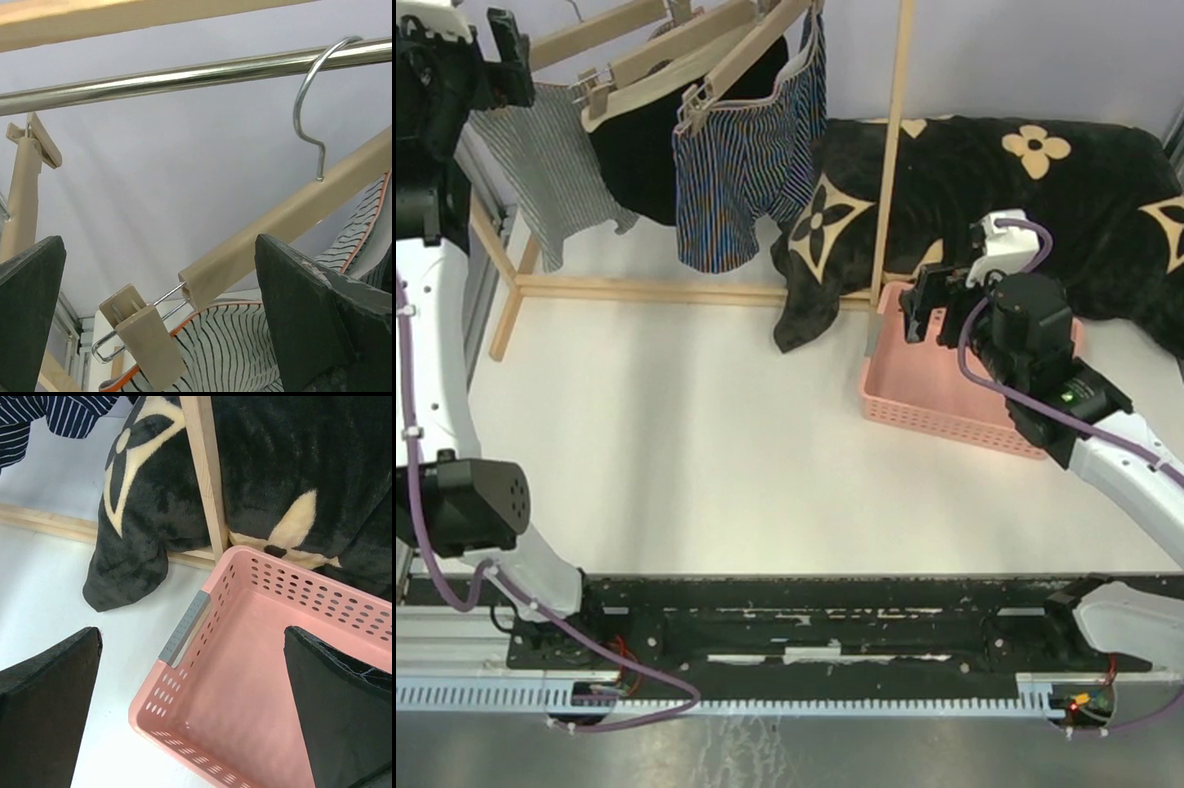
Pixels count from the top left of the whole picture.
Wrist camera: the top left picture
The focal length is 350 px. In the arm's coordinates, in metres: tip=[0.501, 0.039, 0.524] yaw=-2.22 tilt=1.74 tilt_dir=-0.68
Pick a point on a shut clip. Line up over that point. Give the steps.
Shut clip: pixel (138, 331)
Spot straight below the gripper: (180, 316)
Gap right in the picture: about -0.017 m
Gap up in the picture: about -0.019 m
Picture right, in the arm's axes = (cos(yaw), sin(yaw)) = (cos(-2.22), sin(-2.22)) = (-0.605, -0.797)
Picture up, in the arm's axes = (-sin(yaw), cos(yaw)) = (0.797, -0.605)
Move = gap right * picture right + gap up * picture up = -0.017 * (-0.605, -0.797) + (-0.019) * (0.797, -0.605) = (-0.005, 0.025) m
Goal = tip + move = (0.501, 0.039) + (-0.005, 0.025) = (0.496, 0.064) m
Length of the move = sqrt((-0.005)^2 + 0.025^2) = 0.025 m
Lined up to begin with (within 0.02 m)? 0.025 >= 0.02, so no
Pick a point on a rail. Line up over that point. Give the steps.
Rail: pixel (154, 77)
Spot straight below the gripper: (180, 316)
Gap right in the picture: about 0.008 m (measured in the arm's xy plane; from this camera angle, the point appears left of the landing spot)
Gap up in the picture: about 0.046 m
Picture right, in the arm's axes = (cos(yaw), sin(yaw)) = (cos(-2.22), sin(-2.22)) = (-0.605, -0.797)
Picture up, in the arm's axes = (-sin(yaw), cos(yaw)) = (0.797, -0.605)
Move = gap right * picture right + gap up * picture up = 0.008 * (-0.605, -0.797) + 0.046 * (0.797, -0.605) = (0.032, -0.034) m
Goal = tip + move = (0.501, 0.039) + (0.032, -0.034) = (0.533, 0.005) m
Length of the move = sqrt(0.032^2 + (-0.034)^2) = 0.047 m
Lined up to begin with (within 0.02 m)? 0.047 >= 0.02, so no
